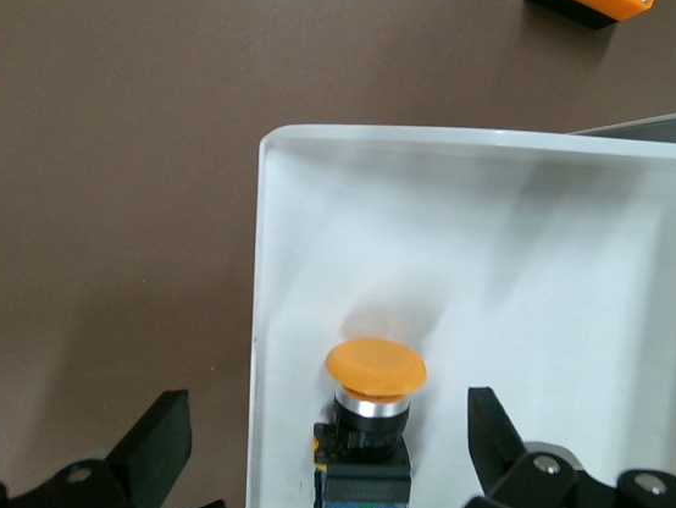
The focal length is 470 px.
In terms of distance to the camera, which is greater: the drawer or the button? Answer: the drawer
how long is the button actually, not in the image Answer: 0.038 m
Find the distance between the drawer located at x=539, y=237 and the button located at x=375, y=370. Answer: 0.091 m
